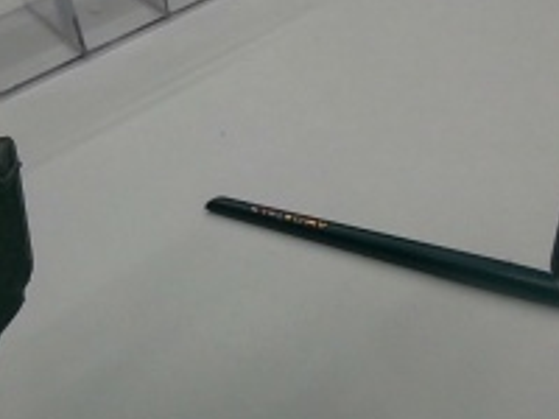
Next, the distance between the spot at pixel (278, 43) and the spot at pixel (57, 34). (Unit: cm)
8.9 cm
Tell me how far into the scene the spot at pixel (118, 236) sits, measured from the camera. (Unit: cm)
18.5 cm
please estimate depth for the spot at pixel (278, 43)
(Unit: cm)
25.1 cm
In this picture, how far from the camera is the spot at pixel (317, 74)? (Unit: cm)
23.7 cm
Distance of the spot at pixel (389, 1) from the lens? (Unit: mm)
271 mm
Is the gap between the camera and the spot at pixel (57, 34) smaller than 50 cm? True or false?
true
